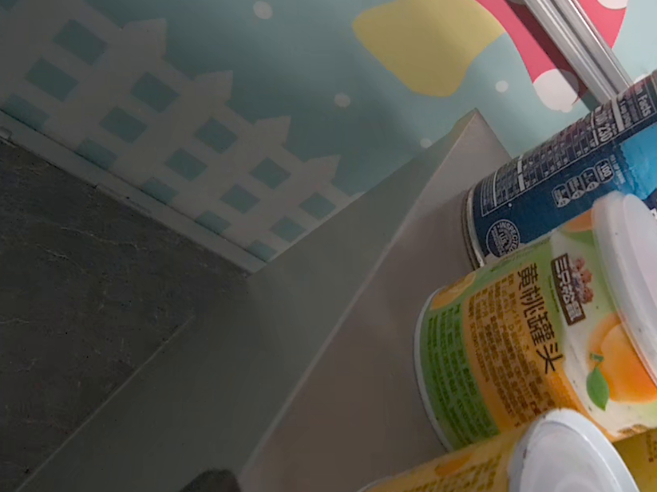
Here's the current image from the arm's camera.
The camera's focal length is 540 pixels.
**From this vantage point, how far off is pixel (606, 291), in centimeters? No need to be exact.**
Its depth is about 14 cm.

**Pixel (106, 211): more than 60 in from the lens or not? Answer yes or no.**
no

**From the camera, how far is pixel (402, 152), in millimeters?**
Pixel (402, 152) sits about 544 mm away.

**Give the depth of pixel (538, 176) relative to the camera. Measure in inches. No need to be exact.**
Somewhere near 9 in.

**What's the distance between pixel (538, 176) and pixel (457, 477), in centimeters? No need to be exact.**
Close to 15 cm.

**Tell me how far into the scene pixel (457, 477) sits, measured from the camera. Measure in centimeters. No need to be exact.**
Pixel (457, 477) sits about 12 cm away.

